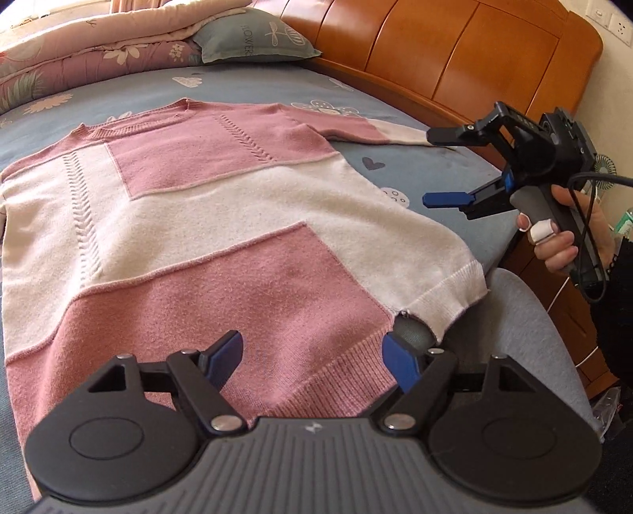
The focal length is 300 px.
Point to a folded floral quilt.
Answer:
[79, 51]

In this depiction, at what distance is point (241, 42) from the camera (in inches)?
27.95

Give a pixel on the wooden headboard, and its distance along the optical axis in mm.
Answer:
(454, 51), 593 mm

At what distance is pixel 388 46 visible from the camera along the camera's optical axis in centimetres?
71.5

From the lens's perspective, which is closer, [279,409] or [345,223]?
[279,409]

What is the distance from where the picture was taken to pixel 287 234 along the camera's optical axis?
0.263 m

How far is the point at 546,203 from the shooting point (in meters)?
0.210

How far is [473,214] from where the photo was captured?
30.8 centimetres

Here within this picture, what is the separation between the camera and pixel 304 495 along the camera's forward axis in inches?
1.49

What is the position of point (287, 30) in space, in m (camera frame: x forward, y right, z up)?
(0.805, -0.091, 0.851)

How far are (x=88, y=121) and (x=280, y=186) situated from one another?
415 millimetres

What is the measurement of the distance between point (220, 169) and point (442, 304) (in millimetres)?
273

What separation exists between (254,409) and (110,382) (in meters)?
0.099

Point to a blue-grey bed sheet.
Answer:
(415, 169)

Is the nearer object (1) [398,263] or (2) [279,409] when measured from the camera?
(2) [279,409]

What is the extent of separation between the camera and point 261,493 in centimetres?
3.8

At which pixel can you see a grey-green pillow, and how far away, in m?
(253, 35), 0.720 m

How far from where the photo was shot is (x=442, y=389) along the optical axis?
0.244 ft

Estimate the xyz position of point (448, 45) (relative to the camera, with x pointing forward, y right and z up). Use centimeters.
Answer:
(59.6, 38.5, 63.2)

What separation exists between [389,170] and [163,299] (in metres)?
0.369
